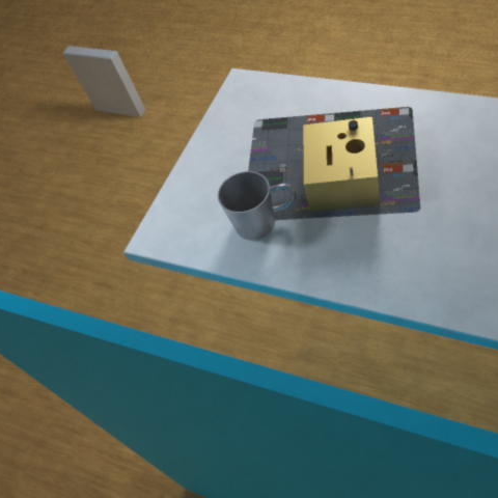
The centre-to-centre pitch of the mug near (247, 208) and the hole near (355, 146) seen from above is 21.6 centimetres.
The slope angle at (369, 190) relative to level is 90 degrees.
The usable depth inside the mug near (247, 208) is 8.8 centimetres.
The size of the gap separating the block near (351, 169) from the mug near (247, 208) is 1.8 centimetres.
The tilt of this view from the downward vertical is 37 degrees.
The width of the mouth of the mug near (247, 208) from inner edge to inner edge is 8.7 centimetres.
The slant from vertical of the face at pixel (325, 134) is 90 degrees.
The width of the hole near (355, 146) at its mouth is 3.6 centimetres.
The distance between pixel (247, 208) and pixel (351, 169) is 21.9 centimetres.
